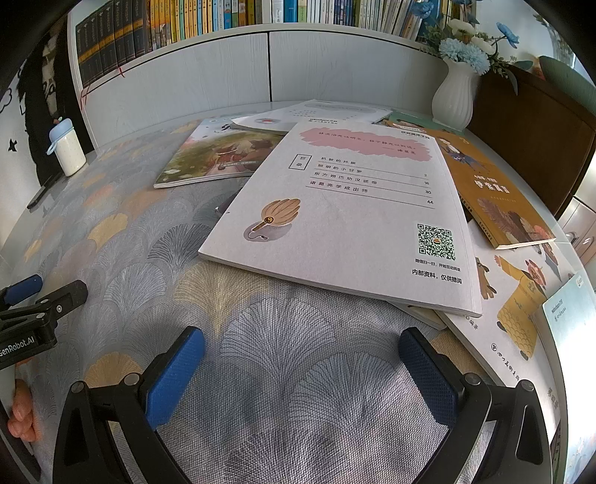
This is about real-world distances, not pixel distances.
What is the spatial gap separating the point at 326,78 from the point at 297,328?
48.2 cm

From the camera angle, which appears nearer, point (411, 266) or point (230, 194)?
point (411, 266)

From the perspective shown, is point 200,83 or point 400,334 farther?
point 200,83

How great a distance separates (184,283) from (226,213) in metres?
0.052

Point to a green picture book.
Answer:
[220,156]

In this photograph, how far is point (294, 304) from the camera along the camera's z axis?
4.52 inches

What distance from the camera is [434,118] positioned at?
36.7 cm

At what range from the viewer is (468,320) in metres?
0.097

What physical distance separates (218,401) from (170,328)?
47 mm

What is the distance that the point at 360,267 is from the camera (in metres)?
0.115

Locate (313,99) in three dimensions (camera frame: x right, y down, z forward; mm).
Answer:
(26, -321, 376)

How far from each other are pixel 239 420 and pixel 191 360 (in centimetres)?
3.5

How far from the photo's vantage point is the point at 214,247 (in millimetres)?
126

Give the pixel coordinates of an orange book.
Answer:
(484, 185)

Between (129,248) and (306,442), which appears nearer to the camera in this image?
(306,442)

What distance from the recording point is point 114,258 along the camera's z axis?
132 mm

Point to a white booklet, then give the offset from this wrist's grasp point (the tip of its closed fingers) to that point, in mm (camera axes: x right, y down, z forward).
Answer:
(317, 113), offset (24, -253, 159)

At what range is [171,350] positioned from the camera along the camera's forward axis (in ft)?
0.256

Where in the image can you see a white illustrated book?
[522, 309]

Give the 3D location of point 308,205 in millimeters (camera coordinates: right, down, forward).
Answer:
(6, -35, 143)

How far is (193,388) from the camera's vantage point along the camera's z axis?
0.288ft
